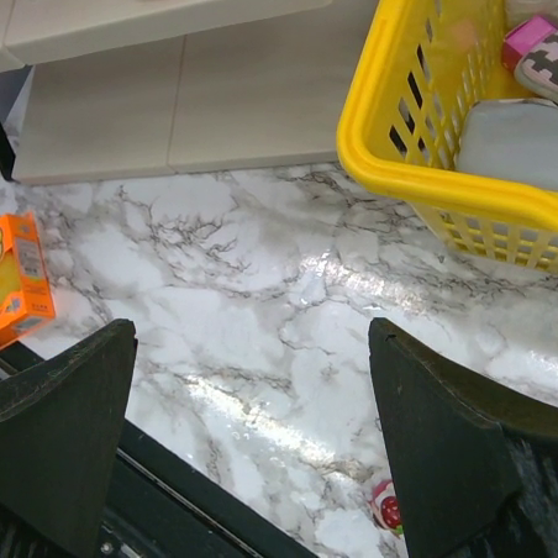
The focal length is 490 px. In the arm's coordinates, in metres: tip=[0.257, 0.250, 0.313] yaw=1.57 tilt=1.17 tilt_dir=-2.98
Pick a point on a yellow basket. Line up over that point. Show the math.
Yellow basket: pixel (430, 61)
Going straight down, the gripper lands at: (388, 372)
Error right in the picture ~ 0.062 m
Error up in the picture ~ 0.155 m
Picture right, in the arm's axes = (cos(yaw), sin(yaw)) = (cos(1.57), sin(1.57)) = (0.001, 1.000)
Picture up, in the arm's axes = (-sin(yaw), cos(yaw)) = (-1.000, 0.001)
Move = error right * picture right + error up * picture up = 0.062 * (0.001, 1.000) + 0.155 * (-1.000, 0.001) = (-0.155, 0.062) m
New position = tip + move = (0.257, 0.250) + (-0.155, 0.062) = (0.102, 0.312) m
Distance to move = sqrt((-0.155)**2 + 0.062**2) = 0.167 m
Already lined up (within 0.02 m)? 0.167 >= 0.02, so no
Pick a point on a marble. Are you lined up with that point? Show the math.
Marble: pixel (251, 277)
Going straight down, the gripper lands at: (388, 372)
Error right in the picture ~ -0.127 m
Error up in the picture ~ 0.097 m
Picture right, in the arm's axes = (cos(yaw), sin(yaw)) = (cos(1.57), sin(1.57)) = (0.001, 1.000)
Picture up, in the arm's axes = (-sin(yaw), cos(yaw)) = (-1.000, 0.001)
Move = error right * picture right + error up * picture up = -0.127 * (0.001, 1.000) + 0.097 * (-1.000, 0.001) = (-0.097, -0.127) m
New position = tip + move = (0.257, 0.250) + (-0.097, -0.127) = (0.160, 0.123) m
Distance to move = sqrt((-0.097)**2 + (-0.127)**2) = 0.160 m
Lined up (within 0.02 m)? 0.160 >= 0.02, so no
